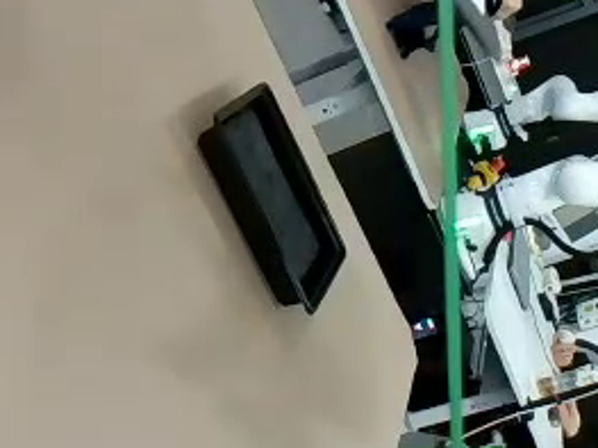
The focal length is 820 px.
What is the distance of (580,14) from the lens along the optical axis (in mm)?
4314

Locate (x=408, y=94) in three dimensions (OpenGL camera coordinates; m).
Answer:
(0.247, 0.302, -1.888)

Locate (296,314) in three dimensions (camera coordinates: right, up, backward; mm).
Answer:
(-3, -81, -738)

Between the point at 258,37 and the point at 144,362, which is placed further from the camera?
the point at 258,37

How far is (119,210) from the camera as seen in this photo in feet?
1.813

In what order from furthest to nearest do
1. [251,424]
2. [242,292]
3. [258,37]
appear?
[258,37] > [242,292] > [251,424]

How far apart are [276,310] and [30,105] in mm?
297

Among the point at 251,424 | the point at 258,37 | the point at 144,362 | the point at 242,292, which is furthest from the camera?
the point at 258,37

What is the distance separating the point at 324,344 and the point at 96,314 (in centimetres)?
31.8

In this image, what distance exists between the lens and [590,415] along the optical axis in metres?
2.612

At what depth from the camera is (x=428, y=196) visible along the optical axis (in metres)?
1.821

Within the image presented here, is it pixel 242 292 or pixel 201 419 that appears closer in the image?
pixel 201 419

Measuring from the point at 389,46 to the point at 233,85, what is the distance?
3.864 feet

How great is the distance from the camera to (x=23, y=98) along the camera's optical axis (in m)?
0.495

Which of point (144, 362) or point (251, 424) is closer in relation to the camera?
point (144, 362)

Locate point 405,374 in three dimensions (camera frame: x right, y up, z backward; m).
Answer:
(0.121, -0.173, -0.936)

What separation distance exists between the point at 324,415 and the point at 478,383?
1538 mm

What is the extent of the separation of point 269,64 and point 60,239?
1.486ft

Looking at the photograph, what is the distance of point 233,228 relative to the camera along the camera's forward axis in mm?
691

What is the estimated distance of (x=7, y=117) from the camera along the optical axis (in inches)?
18.70

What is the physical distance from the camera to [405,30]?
6.553ft

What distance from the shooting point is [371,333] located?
2.891ft

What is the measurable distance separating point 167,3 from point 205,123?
11.4 centimetres
